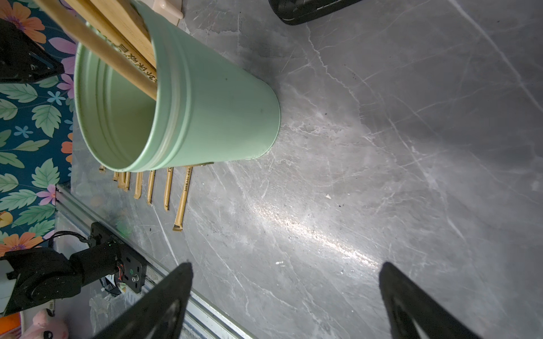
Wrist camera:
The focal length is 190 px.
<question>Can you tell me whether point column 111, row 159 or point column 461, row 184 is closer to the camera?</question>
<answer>point column 111, row 159</answer>
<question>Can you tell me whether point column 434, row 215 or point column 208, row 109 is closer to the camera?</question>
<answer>point column 208, row 109</answer>
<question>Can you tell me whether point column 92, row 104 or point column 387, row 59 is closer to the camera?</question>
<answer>point column 92, row 104</answer>
